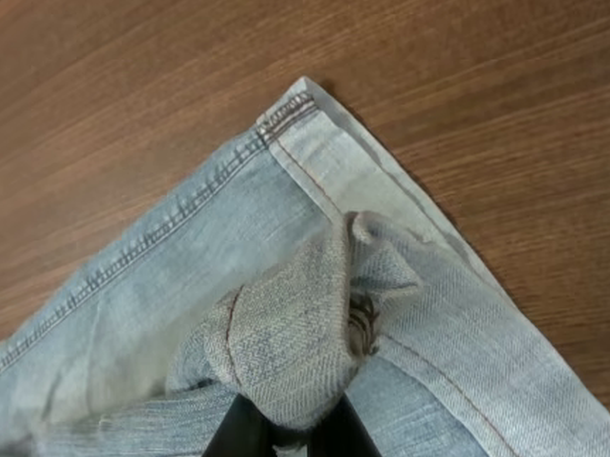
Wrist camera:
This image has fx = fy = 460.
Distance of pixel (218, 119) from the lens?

About 25.5 centimeters.

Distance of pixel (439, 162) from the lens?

About 20.2 centimeters.

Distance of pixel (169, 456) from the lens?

About 24.6 centimeters.

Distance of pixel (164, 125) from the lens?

About 27.2 centimeters.

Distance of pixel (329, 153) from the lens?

About 22.1 centimeters.

